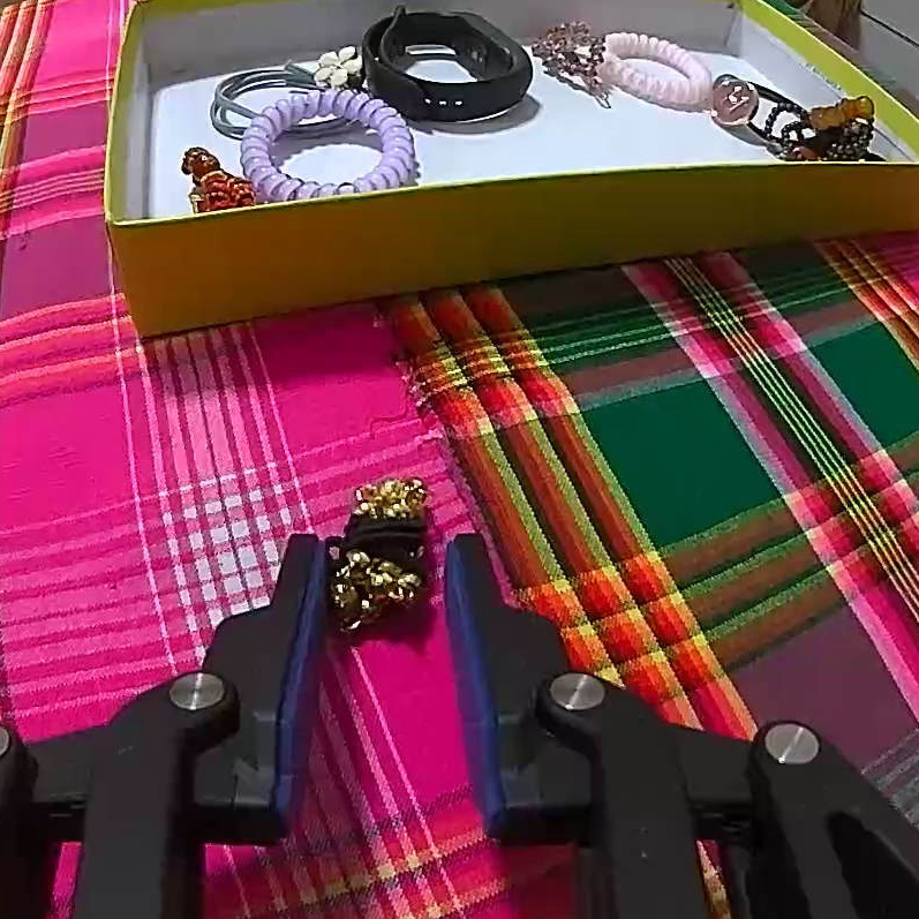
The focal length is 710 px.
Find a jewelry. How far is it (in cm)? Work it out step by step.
Location: (363, 108)
Opposite edges: (241, 152), (409, 133)
Apparent size = sqrt((409 - 241)**2 + (152 - 133)**2) = 169 px
Physical size ~ 5.0 cm
Depth = focal length * physical size / apparent size = 710 * 5.0 / 169 = 21.0 cm
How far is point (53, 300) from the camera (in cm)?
17.1
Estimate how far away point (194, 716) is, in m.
0.072
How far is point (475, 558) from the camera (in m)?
0.112
